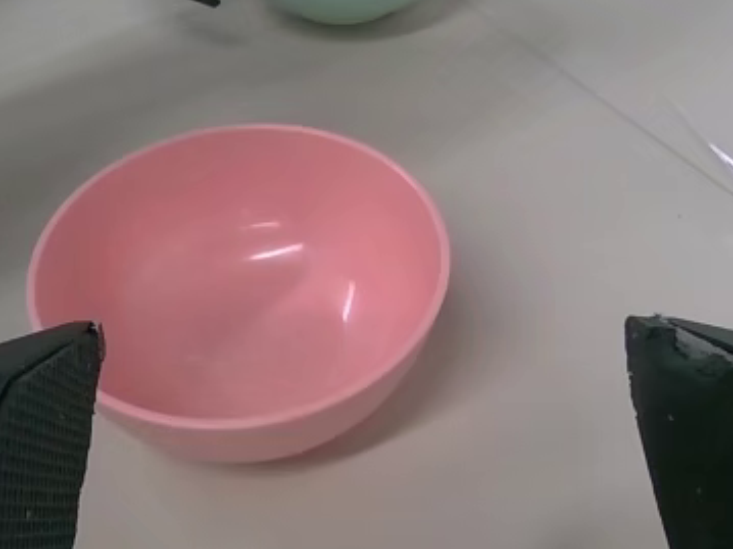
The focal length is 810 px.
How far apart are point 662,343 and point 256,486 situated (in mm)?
183

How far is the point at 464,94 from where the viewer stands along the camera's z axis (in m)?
0.40

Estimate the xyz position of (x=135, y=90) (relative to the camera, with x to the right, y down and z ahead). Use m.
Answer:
(-0.118, -0.094, 0.403)

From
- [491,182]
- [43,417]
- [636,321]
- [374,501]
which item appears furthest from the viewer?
[491,182]

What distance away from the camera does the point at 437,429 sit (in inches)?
10.59

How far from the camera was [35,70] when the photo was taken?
0.41m

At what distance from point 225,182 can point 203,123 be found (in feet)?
0.33

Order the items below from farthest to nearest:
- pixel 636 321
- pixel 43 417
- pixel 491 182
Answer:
pixel 491 182 > pixel 636 321 > pixel 43 417

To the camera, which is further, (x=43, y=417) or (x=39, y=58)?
(x=39, y=58)

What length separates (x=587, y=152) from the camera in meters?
0.37

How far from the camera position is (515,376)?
0.28m

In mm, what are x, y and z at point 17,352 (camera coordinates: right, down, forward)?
(-37, 8, 82)

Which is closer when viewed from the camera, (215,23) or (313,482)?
(313,482)

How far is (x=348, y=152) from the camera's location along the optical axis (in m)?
0.29

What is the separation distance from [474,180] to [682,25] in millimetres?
185

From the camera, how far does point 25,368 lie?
0.252 ft

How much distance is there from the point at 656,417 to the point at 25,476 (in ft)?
0.23

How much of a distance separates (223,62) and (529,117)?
16.0cm

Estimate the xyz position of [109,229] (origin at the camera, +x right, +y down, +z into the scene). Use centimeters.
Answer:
(-9.0, -1.6, 27.6)

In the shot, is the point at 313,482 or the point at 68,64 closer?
the point at 313,482

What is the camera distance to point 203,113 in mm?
389

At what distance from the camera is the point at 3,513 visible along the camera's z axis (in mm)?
67

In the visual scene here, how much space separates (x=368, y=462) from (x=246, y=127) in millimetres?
125
